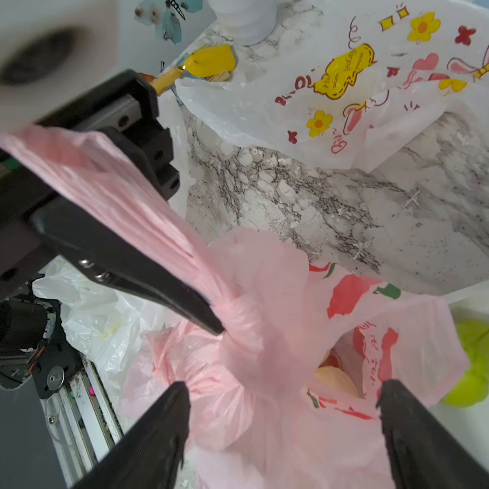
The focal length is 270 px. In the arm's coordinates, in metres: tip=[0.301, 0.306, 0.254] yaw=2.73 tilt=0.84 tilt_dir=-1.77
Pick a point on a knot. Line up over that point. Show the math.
Knot: at (244, 321)
Where the gripper would land: (326, 365)
Gap right in the picture ≈ -0.013 m
Gap up in the picture ≈ 0.024 m
Picture right, in the arm's axes = (cos(yaw), sin(yaw)) = (cos(2.73), sin(2.73)) = (-0.916, 0.400)
Picture up, in the arm's axes = (-sin(yaw), cos(yaw)) = (-0.400, -0.916)
Move = gap right × picture right + gap up × picture up = -0.013 × (-0.916, 0.400) + 0.024 × (-0.400, -0.916) = (0.002, -0.027) m
Goal = tip + move = (0.301, 0.306) + (0.002, -0.027) = (0.303, 0.279) m
Distance to move = √(0.002² + (-0.027)²) = 0.027 m
Lined up to begin with (within 0.02 m)? 0.027 ≥ 0.02, so no
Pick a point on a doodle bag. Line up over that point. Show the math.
Doodle bag: at (391, 84)
Where the gripper would land: (326, 365)
Gap right in the picture ≈ 0.096 m
Gap up in the picture ≈ 0.282 m
Picture right, in the arm's axes = (cos(yaw), sin(yaw)) = (cos(2.73), sin(2.73)) = (-0.916, 0.400)
Picture up, in the arm's axes = (-sin(yaw), cos(yaw)) = (-0.400, -0.916)
Move = gap right × picture right + gap up × picture up = 0.096 × (-0.916, 0.400) + 0.282 × (-0.400, -0.916) = (-0.201, -0.220) m
Goal = tip + move = (0.301, 0.306) + (-0.201, -0.220) = (0.100, 0.086) m
Distance to move = √((-0.201)² + (-0.220)²) = 0.298 m
Lined up to begin with (within 0.02 m)? 0.298 ≥ 0.02, so no
